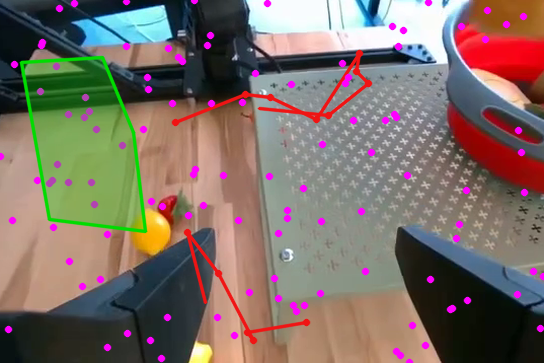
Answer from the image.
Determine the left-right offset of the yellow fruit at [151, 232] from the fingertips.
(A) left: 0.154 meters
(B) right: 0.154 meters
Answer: (A)
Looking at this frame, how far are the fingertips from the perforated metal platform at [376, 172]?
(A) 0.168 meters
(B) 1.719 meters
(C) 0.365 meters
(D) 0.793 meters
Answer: (A)
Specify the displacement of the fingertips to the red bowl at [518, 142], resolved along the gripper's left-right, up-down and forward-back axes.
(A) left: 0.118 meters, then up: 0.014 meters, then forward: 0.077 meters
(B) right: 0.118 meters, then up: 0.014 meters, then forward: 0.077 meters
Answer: (B)
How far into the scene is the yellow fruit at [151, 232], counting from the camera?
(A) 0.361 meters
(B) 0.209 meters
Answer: (A)
